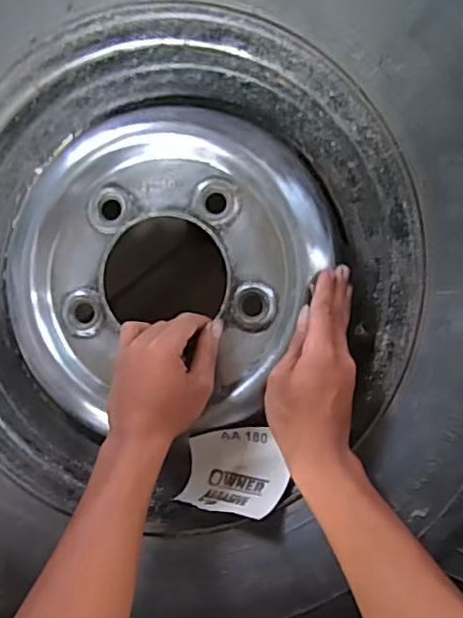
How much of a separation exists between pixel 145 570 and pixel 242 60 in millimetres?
443

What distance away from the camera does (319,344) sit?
46.3cm

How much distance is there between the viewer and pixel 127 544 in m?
0.41

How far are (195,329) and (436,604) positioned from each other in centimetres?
29.3

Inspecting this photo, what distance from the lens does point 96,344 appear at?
567mm

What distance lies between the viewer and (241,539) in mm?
483

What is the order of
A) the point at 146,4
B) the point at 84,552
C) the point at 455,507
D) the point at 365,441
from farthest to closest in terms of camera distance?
1. the point at 146,4
2. the point at 365,441
3. the point at 455,507
4. the point at 84,552

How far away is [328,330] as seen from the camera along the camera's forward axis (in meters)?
0.47

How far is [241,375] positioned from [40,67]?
315mm

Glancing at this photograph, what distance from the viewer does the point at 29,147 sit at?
598 mm

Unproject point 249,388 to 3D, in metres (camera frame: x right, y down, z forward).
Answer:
(0.017, 0.072, 0.516)

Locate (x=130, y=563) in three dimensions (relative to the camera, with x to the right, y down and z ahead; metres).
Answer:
(-0.073, 0.184, 0.409)

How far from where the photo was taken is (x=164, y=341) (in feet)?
1.59

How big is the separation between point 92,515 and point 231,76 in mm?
395

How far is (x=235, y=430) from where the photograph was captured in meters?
0.52

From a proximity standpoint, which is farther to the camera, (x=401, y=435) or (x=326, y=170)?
(x=326, y=170)

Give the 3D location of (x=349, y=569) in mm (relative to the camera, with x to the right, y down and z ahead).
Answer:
(83, 184, 390)

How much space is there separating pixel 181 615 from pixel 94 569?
122 millimetres

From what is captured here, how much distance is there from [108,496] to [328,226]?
29.0 cm

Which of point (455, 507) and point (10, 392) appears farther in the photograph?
point (10, 392)

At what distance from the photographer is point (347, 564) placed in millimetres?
393

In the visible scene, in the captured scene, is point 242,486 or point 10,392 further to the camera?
point 10,392

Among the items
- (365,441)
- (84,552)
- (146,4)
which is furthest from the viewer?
(146,4)
